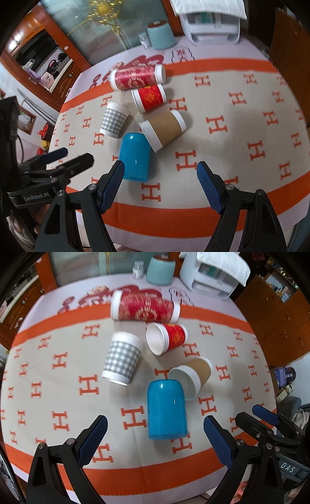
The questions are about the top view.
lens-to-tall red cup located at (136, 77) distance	321 millimeters.
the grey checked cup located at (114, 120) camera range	288 millimeters.
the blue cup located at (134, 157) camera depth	232 millimeters.
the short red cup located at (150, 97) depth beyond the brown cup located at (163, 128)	50 millimeters.
